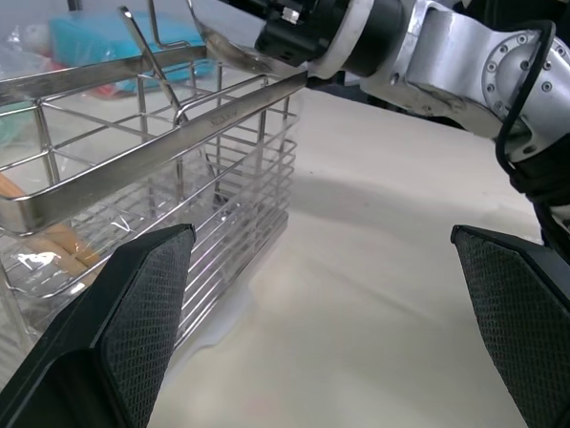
lens-to-surface at x=285, y=305 distance	26.3 centimeters
farther from lens, the surface at x=306, y=223 or the surface at x=386, y=83	The surface at x=306, y=223
the surface at x=54, y=209 range from camera	10.3 centimeters
camera range to the surface at x=175, y=288	8.9 centimeters
